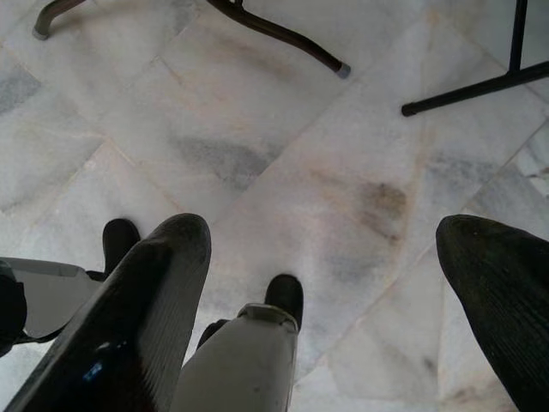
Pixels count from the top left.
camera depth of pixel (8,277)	33.4 cm
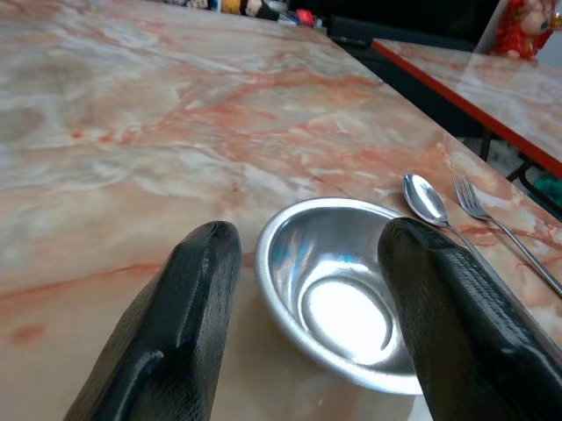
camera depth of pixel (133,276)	20.8 cm
